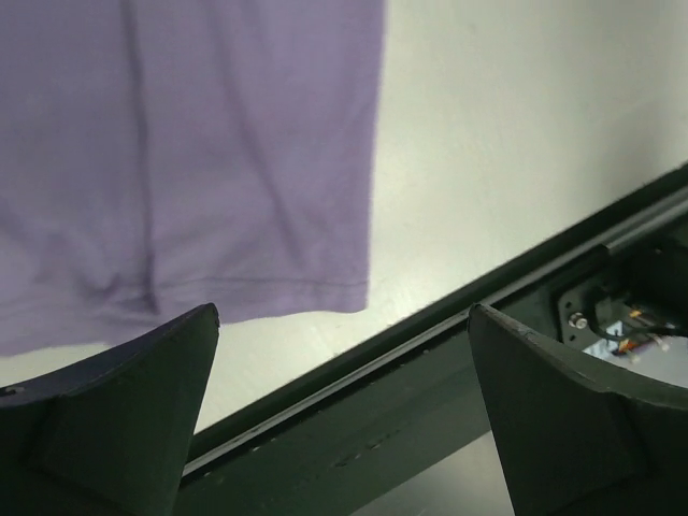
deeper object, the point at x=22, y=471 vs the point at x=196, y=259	The point at x=196, y=259.
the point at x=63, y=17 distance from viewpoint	18.0 cm.
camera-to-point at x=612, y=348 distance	40.9 cm.
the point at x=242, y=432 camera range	30.8 cm.
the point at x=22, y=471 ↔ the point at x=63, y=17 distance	19.6 cm.
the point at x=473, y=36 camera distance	24.6 cm.
